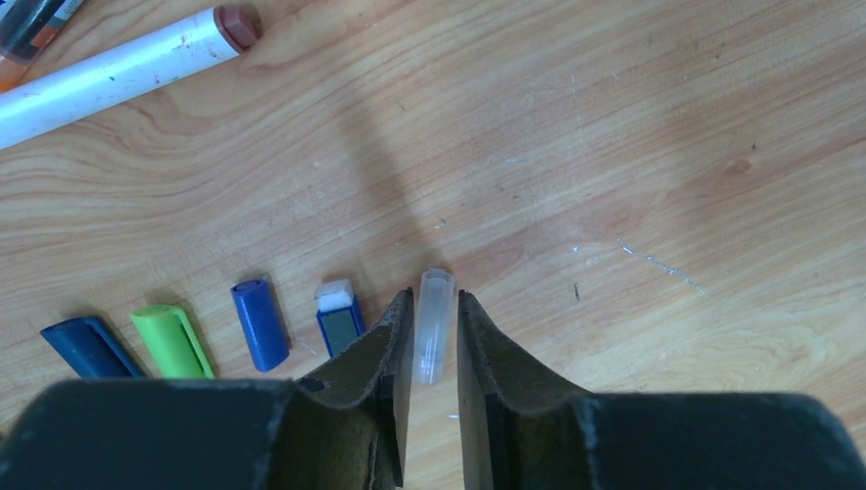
What left-right shift would put the TCP in line with the green pen at (160, 321)?
It's 91 mm to the left.

Sideways, where's the blue cap at (80, 337) compared to the fingertips?
Estimate: 118 mm to the left.

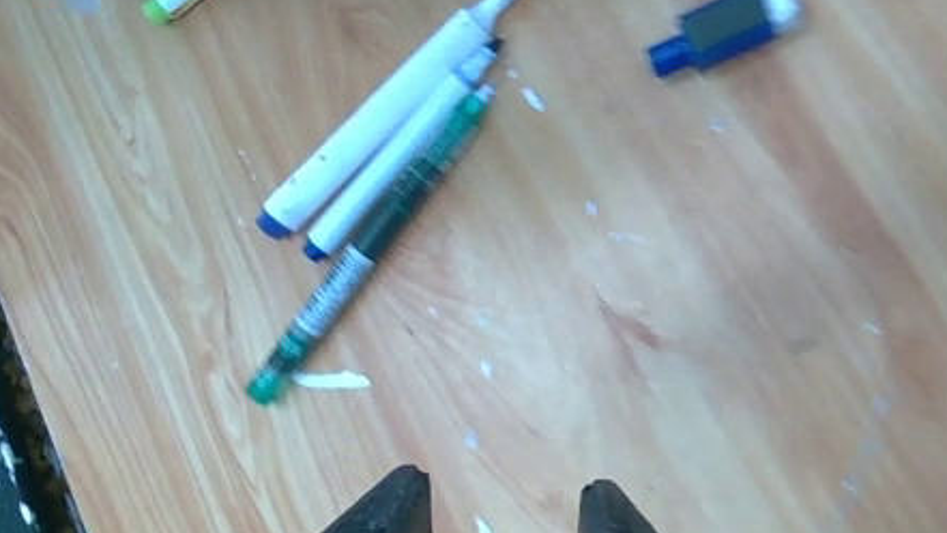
What left-right shift would put the TCP in line with the green pen at (398, 205)?
It's 36 mm to the left.

Sideways, where's the white pen at (329, 235) compared to the fingertips?
Estimate: 58 mm to the left.

